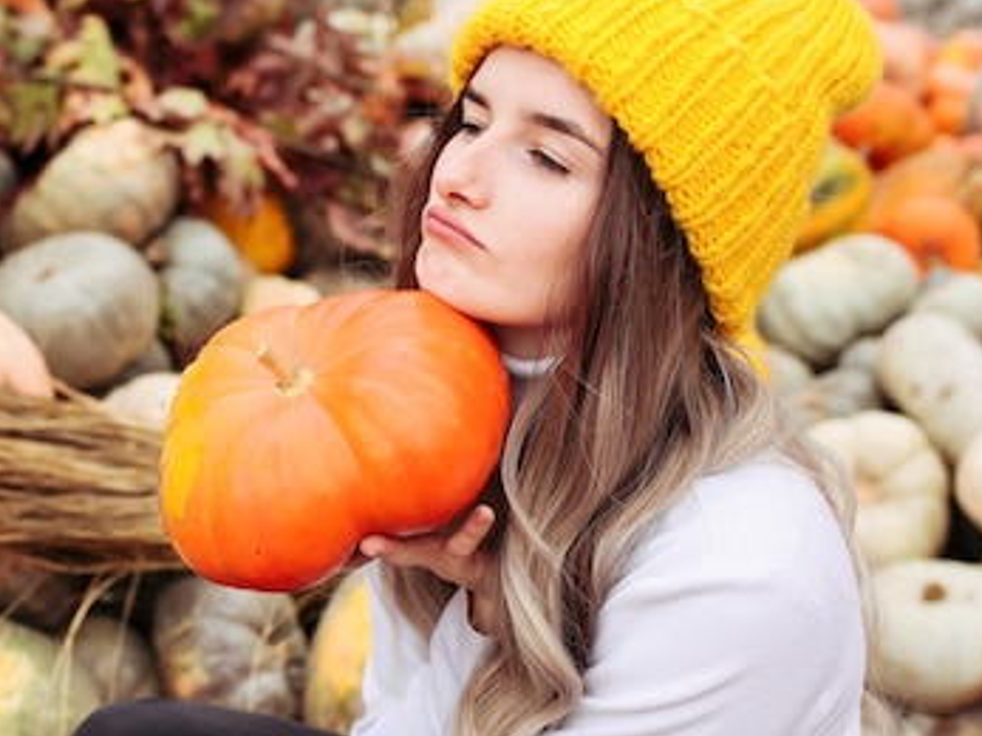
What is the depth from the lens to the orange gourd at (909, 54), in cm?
644.9
